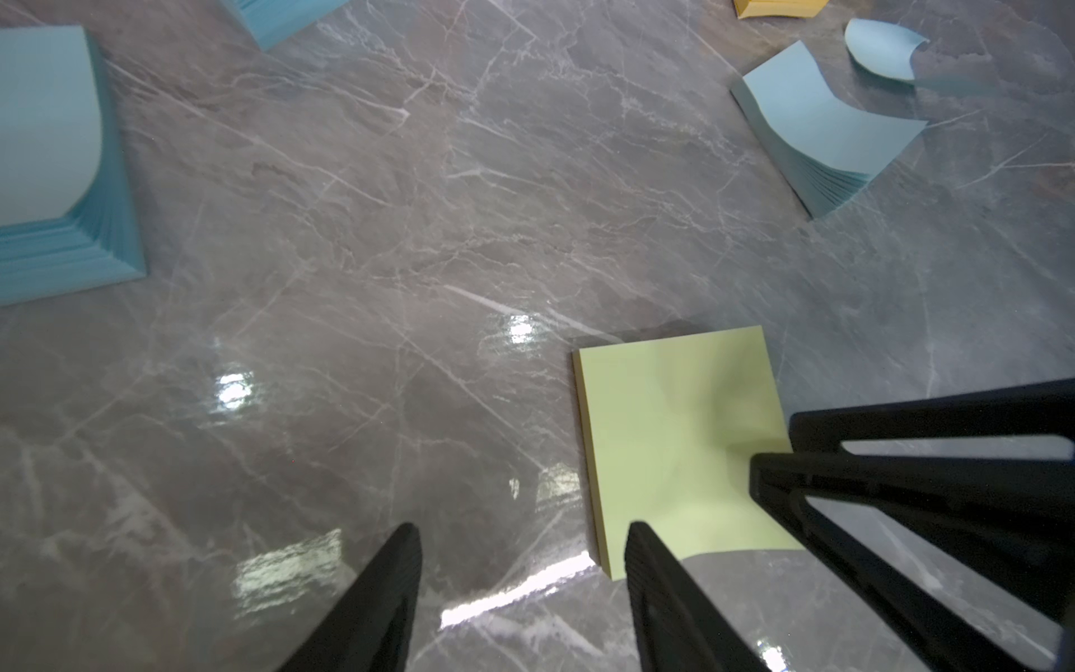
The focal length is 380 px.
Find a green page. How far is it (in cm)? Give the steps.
Location: (677, 400)
Opposite edges: (587, 465), (787, 439)
Size in pixels = sqrt((787 - 587)**2 + (465 - 439)**2) = 202 px
Actual size ~ 7.9 cm
Depth = focal length * actual size / size in pixels = 380 * 7.9 / 202 = 14.9 cm
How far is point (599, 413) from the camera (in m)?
0.14
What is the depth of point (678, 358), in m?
0.15
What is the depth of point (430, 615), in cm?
12.4
